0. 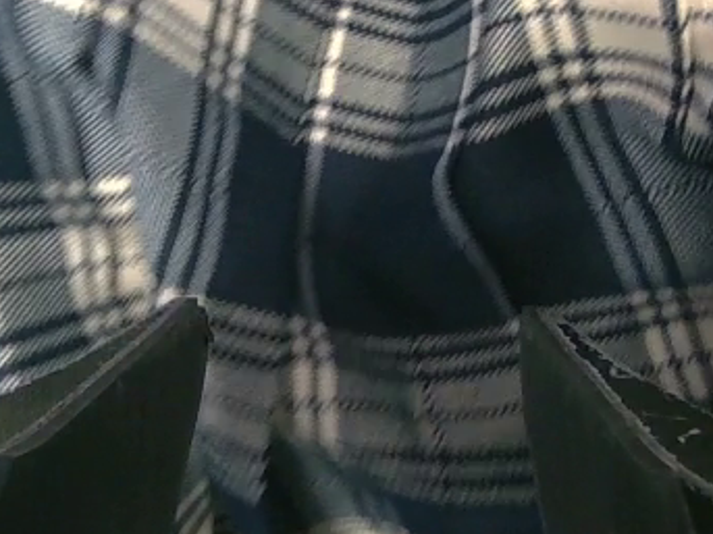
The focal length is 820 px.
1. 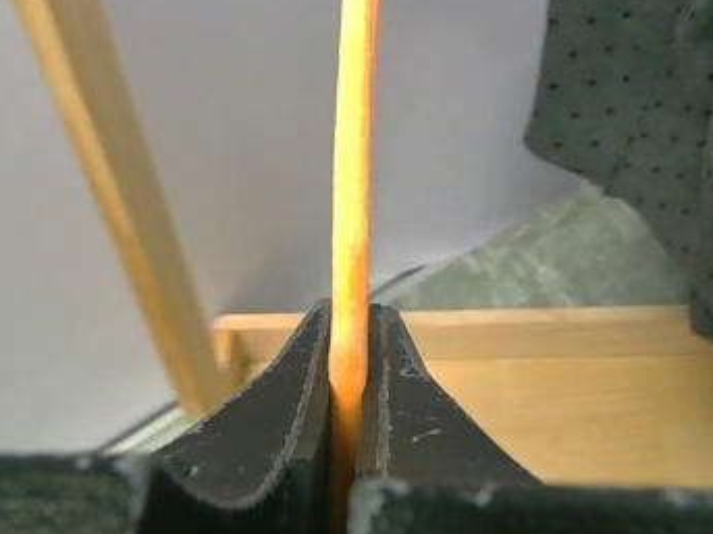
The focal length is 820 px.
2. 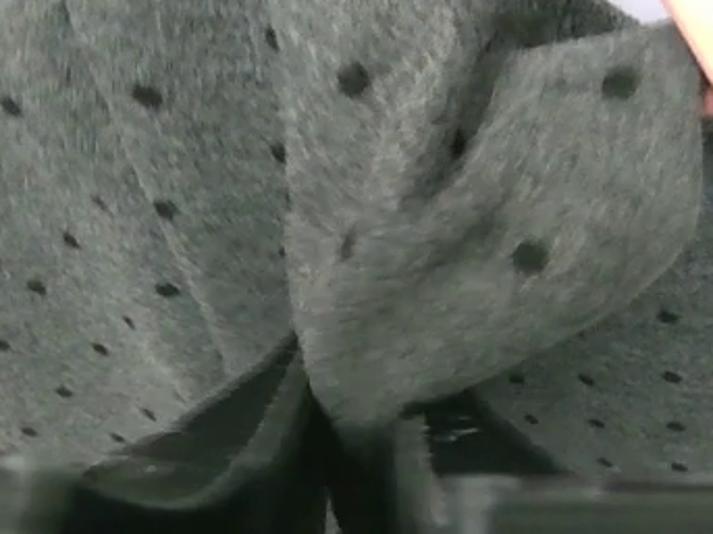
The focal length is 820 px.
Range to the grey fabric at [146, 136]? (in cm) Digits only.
11.9
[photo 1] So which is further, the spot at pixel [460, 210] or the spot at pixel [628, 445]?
spot at pixel [460, 210]
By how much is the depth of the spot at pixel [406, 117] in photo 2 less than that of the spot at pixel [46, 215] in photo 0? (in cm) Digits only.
7.6
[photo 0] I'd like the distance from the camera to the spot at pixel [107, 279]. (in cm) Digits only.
17.0
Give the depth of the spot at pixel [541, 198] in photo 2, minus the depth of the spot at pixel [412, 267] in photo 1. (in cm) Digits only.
-69.8
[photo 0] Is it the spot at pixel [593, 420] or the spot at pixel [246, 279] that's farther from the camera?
spot at pixel [246, 279]
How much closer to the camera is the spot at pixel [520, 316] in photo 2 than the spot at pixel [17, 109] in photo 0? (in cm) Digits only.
7.0
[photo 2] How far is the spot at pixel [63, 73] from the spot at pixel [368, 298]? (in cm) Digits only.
6.0
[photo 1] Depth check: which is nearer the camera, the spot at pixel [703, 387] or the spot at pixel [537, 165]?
spot at pixel [703, 387]
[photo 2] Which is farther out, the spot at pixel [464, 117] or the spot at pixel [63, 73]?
spot at pixel [63, 73]
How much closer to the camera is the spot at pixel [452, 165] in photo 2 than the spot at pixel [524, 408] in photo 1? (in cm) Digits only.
56.0
